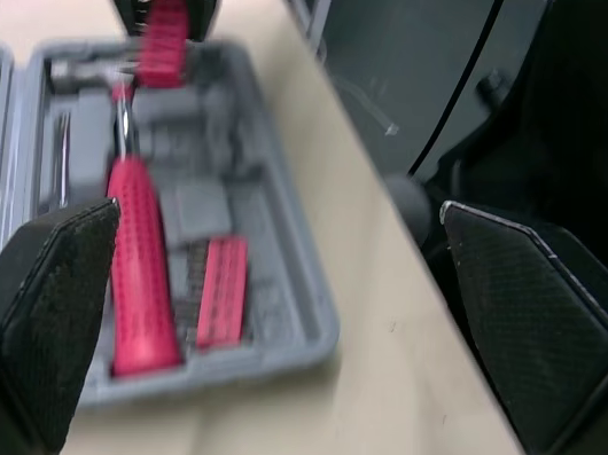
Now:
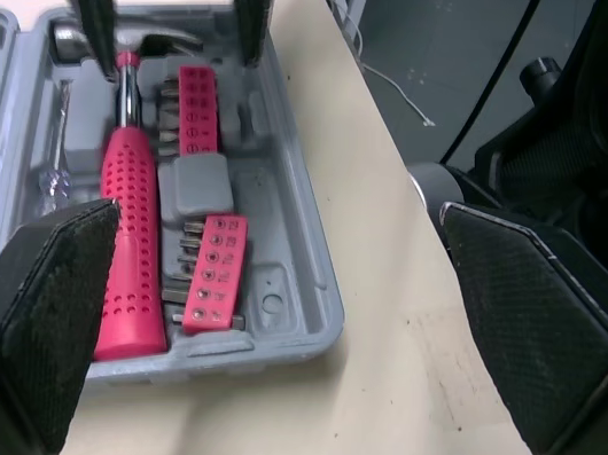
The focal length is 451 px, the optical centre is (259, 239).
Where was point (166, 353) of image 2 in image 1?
[182, 369]
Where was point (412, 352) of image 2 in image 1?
[400, 354]
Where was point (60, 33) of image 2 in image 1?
[55, 70]
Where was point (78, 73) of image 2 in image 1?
[76, 107]
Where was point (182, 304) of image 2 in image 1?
[194, 323]
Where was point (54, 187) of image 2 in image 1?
hidden
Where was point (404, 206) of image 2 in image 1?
[384, 221]
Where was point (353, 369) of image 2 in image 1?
[349, 372]
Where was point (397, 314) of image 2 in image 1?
[384, 320]
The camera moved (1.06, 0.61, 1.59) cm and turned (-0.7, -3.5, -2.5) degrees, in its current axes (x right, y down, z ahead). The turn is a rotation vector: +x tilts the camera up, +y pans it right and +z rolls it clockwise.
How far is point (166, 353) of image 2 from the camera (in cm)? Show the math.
Same point in image 1: (182, 369)
Lens distortion: small
With the camera's turn undone = (182, 369) rotated by (0.7, 3.5, 2.5) degrees = (205, 359)
Disparity in x = 205 − 166 = 39 px
Pixels from centre = 205 − 259 = -54 px
Depth = (focal length × move right − pixels from centre × move ahead) ÷ disparity = (451 × 1.06 − (-54) × 1.59) ÷ 39 = (478.06 − (-85.86)) ÷ 39 = 563.92 ÷ 39 = 14.5 cm
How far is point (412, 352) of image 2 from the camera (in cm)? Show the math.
Same point in image 1: (400, 354)
Lens distortion: small
With the camera's turn undone = (400, 354) rotated by (0.7, 3.5, 2.5) degrees = (425, 357)
Disparity in x = 425 − 412 = 13 px
Pixels from centre = 425 − 259 = 166 px
Depth = (focal length × move right − pixels from centre × move ahead) ÷ disparity = (451 × 1.06 − 166 × 1.59) ÷ 13 = (478.06 − 263.94) ÷ 13 = 214.12 ÷ 13 = 16.5 cm
